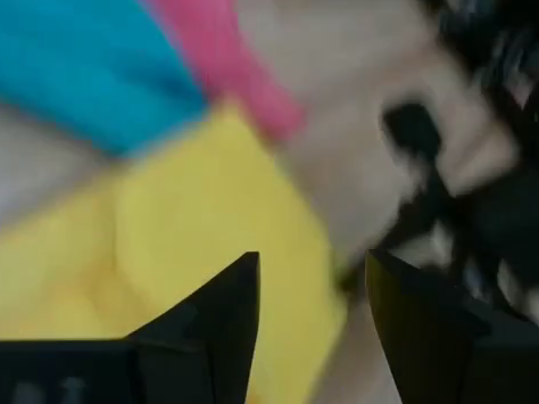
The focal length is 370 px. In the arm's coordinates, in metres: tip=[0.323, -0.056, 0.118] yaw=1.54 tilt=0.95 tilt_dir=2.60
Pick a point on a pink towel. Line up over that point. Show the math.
Pink towel: at (197, 16)
Going straight down, the gripper lands at: (168, 317)
Offset right in the image ≈ -0.013 m (measured in the arm's xy plane; from this camera angle, the point appears right of the landing spot)
Offset up in the image ≈ 0.209 m
Image right, in the arm's axes = (cos(yaw), sin(yaw)) = (cos(1.54), sin(1.54)) = (0.031, 1.000)
Image up, in the arm's axes = (-sin(yaw), cos(yaw)) = (-1.000, 0.031)
Move = offset right * image right + offset up * image up = -0.013 * (0.031, 1.000) + 0.209 * (-1.000, 0.031) = (-0.209, -0.007) m
New position = tip + move = (0.323, -0.056) + (-0.209, -0.007) = (0.114, -0.063) m
Distance to move = sqrt((-0.209)^2 + (-0.007)^2) = 0.209 m
Lined up to begin with (within 0.02 m)? 0.209 >= 0.02, so no
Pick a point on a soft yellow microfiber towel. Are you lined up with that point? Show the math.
Soft yellow microfiber towel: at (83, 271)
Going straight down, the gripper lands at: (168, 317)
Offset right in the image ≈ -0.047 m
Offset up in the image ≈ 0.020 m
Image right, in the arm's axes = (cos(yaw), sin(yaw)) = (cos(1.54), sin(1.54)) = (0.031, 1.000)
Image up, in the arm's axes = (-sin(yaw), cos(yaw)) = (-1.000, 0.031)
Move = offset right * image right + offset up * image up = -0.047 * (0.031, 1.000) + 0.020 * (-1.000, 0.031) = (-0.021, -0.046) m
New position = tip + move = (0.323, -0.056) + (-0.021, -0.046) = (0.302, -0.102) m
Distance to move = sqrt((-0.021)^2 + (-0.046)^2) = 0.051 m
Lined up (within 0.02 m)? 0.051 >= 0.02, so no
